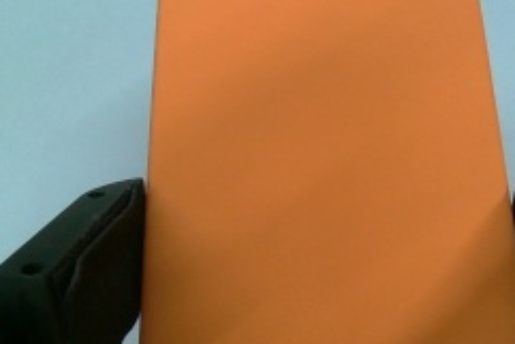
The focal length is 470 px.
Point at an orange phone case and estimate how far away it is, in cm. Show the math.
Pixel: (334, 308)
Edge pixels: (148, 207), (509, 207)
Size in the image = 509 − 148 = 361 px
Physical size ≈ 6.8 cm
Distance from the camera = focal length × physical size / size in the image = 470 × 6.8 / 361 = 8.9 cm
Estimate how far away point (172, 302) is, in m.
0.083
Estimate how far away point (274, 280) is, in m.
0.084
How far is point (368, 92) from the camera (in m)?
0.093
